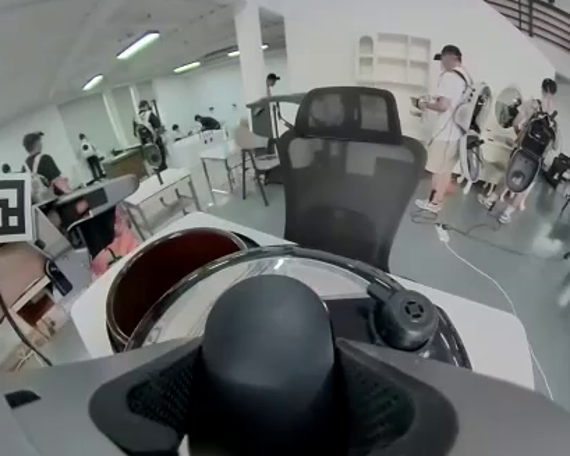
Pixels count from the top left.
Input: depth of pixel (314,62)
Use m.
Output: The depth is 2.80 meters.
Input: Say the depth of pixel (368,184). Use m.
Output: About 0.70 meters.
Input: Estimate the distance from the camera to pixel (88,207). Use m.
Output: Around 0.17 meters.
Input: what is distance of pixel (455,254) to the camera
Use m.
Output: The depth is 1.60 meters.
Input: Compare the depth of pixel (442,274) and pixel (374,257). Which is farther?
Output: Pixel (442,274) is more distant.
